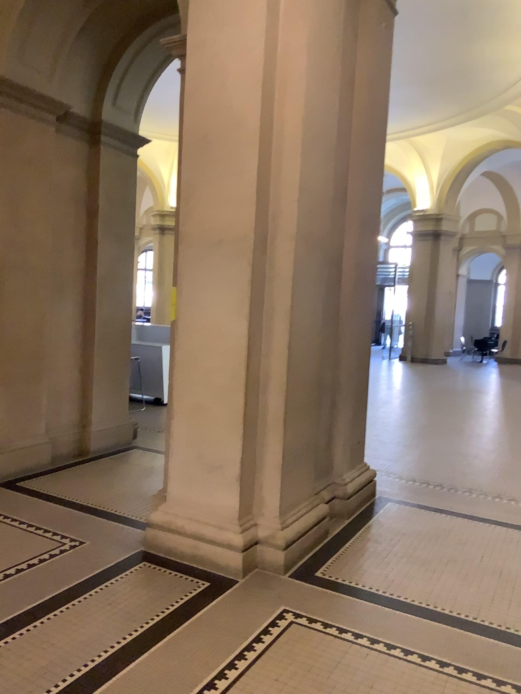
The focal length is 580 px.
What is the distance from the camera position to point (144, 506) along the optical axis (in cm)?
425

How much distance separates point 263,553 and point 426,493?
2.04 metres

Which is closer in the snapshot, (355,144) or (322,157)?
(322,157)

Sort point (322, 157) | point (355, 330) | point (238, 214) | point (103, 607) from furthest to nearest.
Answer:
point (355, 330) → point (322, 157) → point (238, 214) → point (103, 607)

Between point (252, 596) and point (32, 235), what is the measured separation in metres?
3.45

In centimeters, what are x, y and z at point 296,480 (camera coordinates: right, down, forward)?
(24, 91, 374)

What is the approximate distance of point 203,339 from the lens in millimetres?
3482

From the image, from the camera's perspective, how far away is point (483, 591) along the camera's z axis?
10.8ft

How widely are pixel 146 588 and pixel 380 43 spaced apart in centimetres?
401

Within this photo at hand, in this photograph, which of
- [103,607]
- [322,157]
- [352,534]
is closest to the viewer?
[103,607]

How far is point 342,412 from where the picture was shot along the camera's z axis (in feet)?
14.3

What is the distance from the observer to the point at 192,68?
11.4 ft

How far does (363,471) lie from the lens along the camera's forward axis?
469 centimetres

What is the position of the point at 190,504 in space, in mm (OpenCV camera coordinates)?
(-428, 1016, 3553)

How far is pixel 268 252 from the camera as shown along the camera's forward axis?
136 inches

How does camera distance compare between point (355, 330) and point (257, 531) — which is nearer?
point (257, 531)

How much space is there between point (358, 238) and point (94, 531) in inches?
110

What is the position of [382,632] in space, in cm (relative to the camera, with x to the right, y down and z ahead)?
(60, 142, 280)

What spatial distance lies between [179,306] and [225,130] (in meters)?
1.08

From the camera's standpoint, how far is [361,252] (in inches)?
173

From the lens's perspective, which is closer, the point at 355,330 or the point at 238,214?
the point at 238,214

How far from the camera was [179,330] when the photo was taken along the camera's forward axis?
11.7ft

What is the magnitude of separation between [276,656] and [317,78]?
10.2 ft
